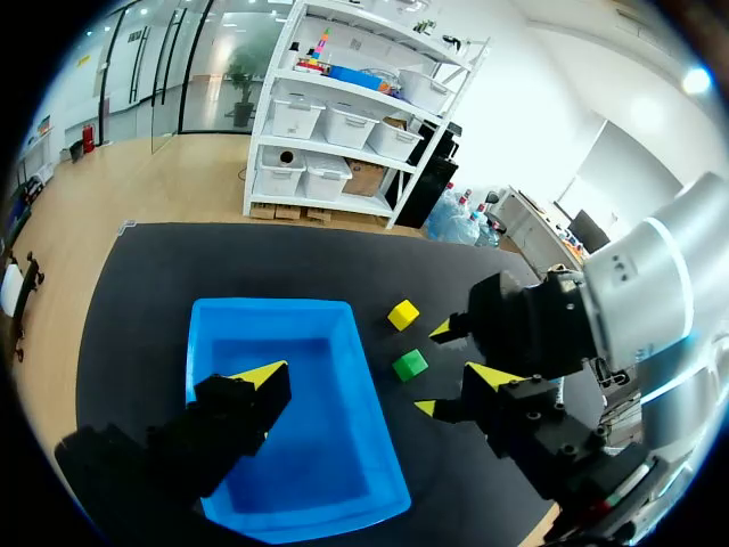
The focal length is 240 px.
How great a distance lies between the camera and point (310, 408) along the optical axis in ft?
0.765

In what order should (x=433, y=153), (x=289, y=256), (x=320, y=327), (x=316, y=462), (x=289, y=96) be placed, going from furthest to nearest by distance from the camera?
1. (x=433, y=153)
2. (x=289, y=96)
3. (x=289, y=256)
4. (x=320, y=327)
5. (x=316, y=462)

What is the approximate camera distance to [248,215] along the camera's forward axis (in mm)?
1397

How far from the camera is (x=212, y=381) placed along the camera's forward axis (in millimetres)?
66

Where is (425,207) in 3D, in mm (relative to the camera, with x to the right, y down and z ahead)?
(415, -585, 1907)

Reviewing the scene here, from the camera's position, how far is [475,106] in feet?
5.710

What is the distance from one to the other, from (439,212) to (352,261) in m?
1.723

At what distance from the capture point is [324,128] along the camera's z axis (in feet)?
4.107

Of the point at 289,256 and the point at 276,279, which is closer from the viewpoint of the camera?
the point at 276,279

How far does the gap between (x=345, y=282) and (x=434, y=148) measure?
4.732 ft

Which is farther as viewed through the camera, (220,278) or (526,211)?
(526,211)

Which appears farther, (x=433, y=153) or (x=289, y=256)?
(x=433, y=153)

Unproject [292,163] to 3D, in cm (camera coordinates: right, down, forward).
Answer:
(-48.7, -67.2, 123.1)

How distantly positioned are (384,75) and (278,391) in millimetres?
1609

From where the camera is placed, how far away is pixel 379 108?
1.471m

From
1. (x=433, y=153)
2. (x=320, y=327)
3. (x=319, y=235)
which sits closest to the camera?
(x=320, y=327)

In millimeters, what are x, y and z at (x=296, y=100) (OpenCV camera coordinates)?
(-444, -1001, 1026)

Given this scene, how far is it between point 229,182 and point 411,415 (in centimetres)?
198.6

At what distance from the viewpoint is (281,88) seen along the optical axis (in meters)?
1.161

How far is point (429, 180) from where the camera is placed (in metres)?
1.701

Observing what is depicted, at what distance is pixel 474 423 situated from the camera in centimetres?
29.0

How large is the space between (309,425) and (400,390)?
0.422 ft

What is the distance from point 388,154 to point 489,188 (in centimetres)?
182.3
